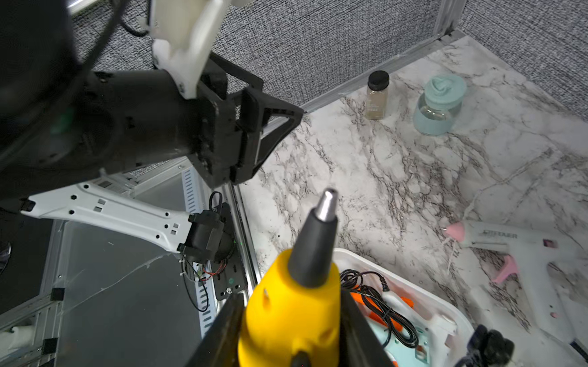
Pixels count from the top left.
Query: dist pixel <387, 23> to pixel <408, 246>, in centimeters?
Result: 49.2 cm
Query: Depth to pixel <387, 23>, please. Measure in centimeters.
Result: 55.1 cm
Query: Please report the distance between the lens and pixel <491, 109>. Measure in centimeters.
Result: 50.6 cm
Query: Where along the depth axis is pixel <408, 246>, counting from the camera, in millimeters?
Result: 436 mm
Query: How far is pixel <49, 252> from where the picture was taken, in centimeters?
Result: 65.6 cm
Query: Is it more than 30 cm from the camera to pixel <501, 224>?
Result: yes
